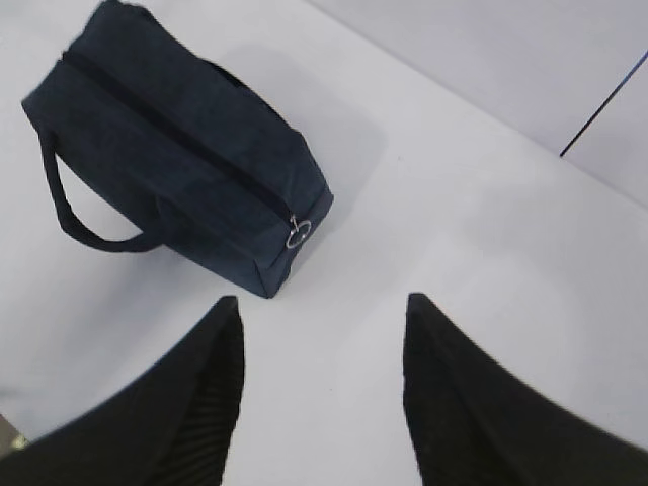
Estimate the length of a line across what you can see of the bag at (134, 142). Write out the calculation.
True size ≈ 24.6 cm
Edges: (47, 76), (291, 262)
Apparent size = √((291 − 47)² + (262 − 76)²) = 307 px
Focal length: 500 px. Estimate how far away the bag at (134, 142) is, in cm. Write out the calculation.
Distance = focal length × true size ÷ apparent size = 500 × 24.6 ÷ 307 = 40.1 cm
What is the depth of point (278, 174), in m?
0.39
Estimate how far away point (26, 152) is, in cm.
59.0
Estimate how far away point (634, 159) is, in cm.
59.0
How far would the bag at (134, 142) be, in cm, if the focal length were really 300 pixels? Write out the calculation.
Distance = focal length × true size ÷ apparent size = 300 × 24.6 ÷ 307 = 24.0 cm
